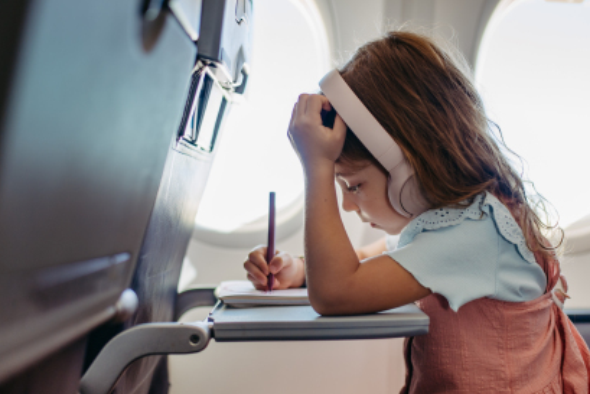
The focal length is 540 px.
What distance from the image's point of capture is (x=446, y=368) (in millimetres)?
820

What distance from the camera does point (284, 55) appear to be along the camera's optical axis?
5.71 feet

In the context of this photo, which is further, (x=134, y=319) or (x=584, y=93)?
(x=584, y=93)

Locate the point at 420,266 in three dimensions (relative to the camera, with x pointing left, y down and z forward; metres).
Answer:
(-0.18, 0.10, 0.78)

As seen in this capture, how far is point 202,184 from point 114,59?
691 mm

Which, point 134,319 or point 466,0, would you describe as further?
point 466,0

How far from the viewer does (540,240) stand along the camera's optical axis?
0.86 m

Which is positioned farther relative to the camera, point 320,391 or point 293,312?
point 320,391

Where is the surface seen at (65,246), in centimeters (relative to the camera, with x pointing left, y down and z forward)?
(19, 4, 45)

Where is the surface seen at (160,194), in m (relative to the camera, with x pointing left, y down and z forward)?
(0.19, 0.00, 0.76)

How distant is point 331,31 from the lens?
1622mm

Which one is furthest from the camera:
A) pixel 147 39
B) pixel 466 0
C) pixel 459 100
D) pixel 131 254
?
pixel 466 0

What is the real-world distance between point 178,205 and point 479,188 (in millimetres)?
503

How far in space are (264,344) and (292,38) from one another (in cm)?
99

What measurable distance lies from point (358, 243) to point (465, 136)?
81cm

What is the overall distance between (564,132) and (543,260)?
1099 mm

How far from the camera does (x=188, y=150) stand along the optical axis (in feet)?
2.87

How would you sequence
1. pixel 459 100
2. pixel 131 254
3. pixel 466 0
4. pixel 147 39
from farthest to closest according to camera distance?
pixel 466 0
pixel 459 100
pixel 131 254
pixel 147 39

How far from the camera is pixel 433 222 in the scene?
2.67ft

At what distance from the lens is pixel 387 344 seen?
1.71m

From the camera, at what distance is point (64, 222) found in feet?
1.43

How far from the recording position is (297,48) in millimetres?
1736

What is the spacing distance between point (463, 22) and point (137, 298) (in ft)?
4.28
